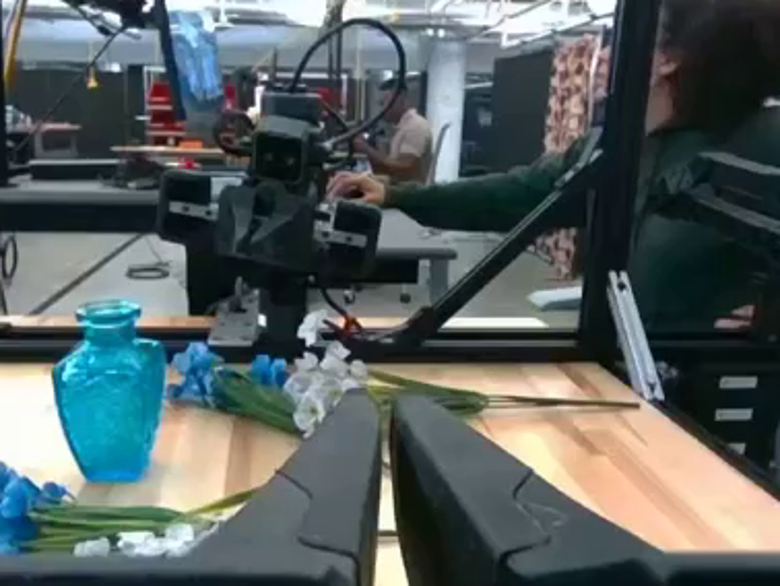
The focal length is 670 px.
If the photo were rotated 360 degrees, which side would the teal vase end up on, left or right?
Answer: left
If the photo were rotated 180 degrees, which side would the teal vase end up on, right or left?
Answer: right
